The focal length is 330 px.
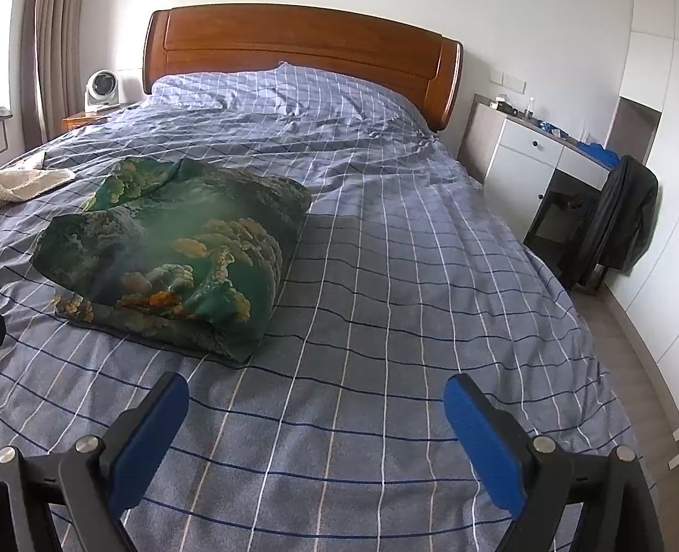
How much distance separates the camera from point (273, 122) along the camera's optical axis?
44.55 inches

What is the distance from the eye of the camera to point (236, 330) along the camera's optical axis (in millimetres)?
283

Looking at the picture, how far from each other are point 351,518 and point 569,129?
2.487 m

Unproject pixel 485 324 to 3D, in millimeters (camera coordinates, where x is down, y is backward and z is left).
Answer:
(66, -420, -202)

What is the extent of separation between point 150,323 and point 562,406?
0.465 m

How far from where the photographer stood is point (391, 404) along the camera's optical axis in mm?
308

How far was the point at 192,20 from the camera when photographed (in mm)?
1299

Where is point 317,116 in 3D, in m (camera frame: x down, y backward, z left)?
(-0.667, -1.264, 0.082)

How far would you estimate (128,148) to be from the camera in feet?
2.388

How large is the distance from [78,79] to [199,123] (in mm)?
1674

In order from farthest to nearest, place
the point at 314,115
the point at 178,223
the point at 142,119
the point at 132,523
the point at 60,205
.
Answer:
the point at 314,115
the point at 142,119
the point at 60,205
the point at 178,223
the point at 132,523

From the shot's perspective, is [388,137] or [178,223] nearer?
[178,223]

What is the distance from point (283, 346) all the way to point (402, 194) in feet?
1.737

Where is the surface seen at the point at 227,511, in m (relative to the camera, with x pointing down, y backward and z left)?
(0.181, -0.194, 0.082)

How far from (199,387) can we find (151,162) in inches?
12.56

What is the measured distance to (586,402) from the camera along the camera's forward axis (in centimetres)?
29.9

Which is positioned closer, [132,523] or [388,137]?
[132,523]

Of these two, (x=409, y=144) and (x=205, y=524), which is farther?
(x=409, y=144)

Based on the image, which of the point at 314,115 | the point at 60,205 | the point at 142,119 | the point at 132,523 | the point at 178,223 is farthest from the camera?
the point at 314,115

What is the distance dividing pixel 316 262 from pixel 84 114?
7.065ft

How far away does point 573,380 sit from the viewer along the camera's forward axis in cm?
32.8

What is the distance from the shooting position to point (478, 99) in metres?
1.681

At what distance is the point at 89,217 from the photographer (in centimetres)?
26.0
